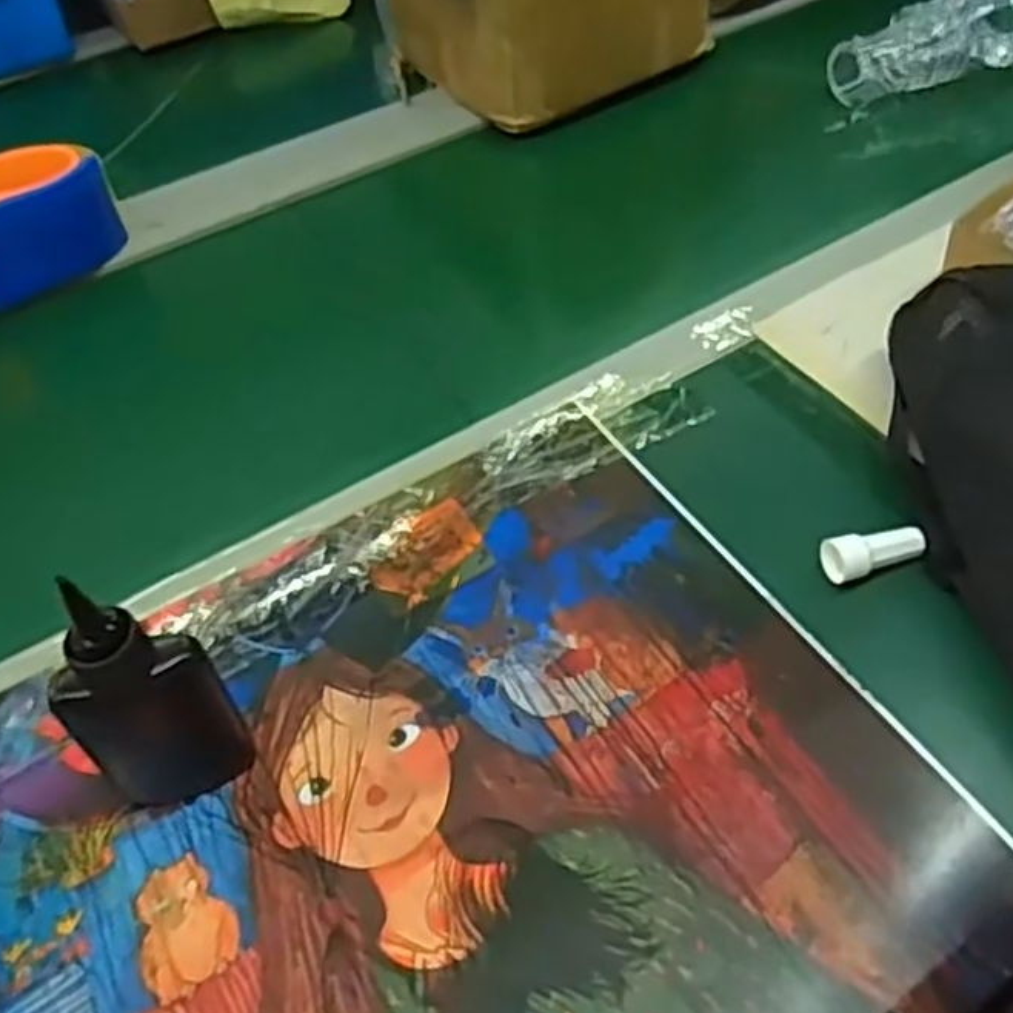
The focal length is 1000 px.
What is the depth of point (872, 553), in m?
0.477
